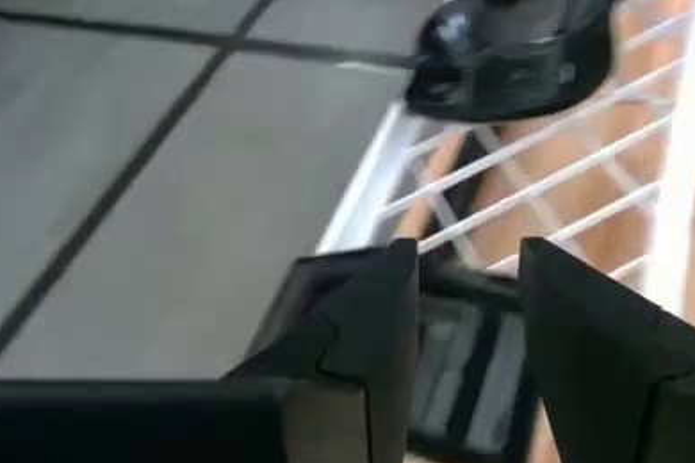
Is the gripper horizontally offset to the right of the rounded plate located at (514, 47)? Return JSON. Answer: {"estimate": false}
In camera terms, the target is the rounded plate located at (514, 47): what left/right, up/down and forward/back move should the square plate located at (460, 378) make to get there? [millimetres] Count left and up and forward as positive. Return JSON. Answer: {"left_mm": -29, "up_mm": 124, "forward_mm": 73}
